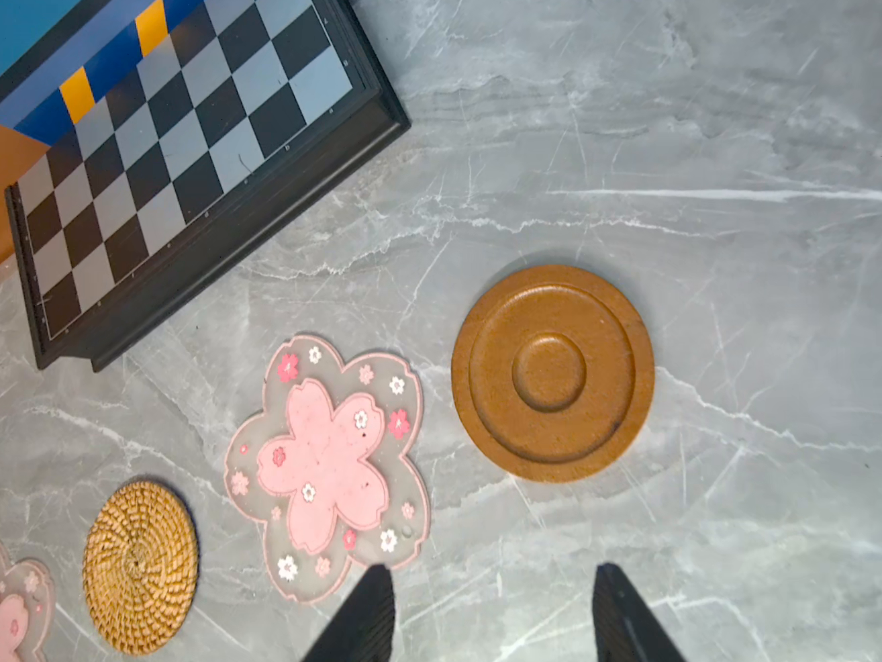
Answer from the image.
lateral correction for the wooden disc at <552, 373>: Right 3.6 cm.
jaw tips to the wooden disc at <552, 373> forward along the approach axis: 14.9 cm.
